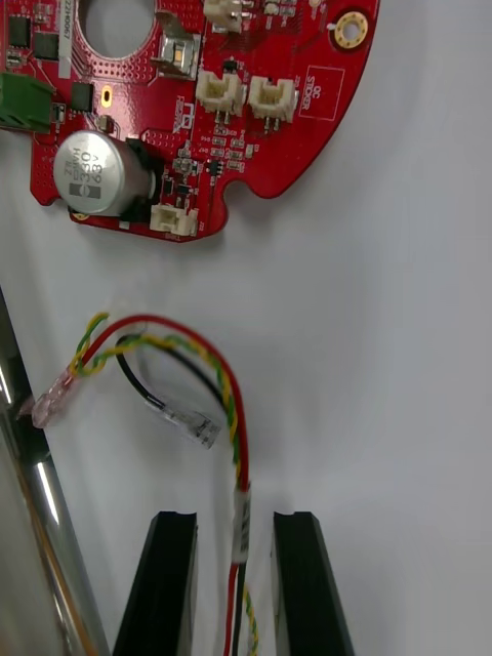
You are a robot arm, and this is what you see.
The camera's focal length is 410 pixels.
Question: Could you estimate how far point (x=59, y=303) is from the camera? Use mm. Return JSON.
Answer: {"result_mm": 110}

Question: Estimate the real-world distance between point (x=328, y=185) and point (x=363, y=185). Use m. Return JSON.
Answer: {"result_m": 0.008}

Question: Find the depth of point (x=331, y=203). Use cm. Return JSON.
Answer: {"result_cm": 9.9}

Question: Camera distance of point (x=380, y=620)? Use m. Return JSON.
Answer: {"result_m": 0.132}

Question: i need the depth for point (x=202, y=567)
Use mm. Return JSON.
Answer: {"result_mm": 131}

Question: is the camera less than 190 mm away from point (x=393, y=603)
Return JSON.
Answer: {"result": true}

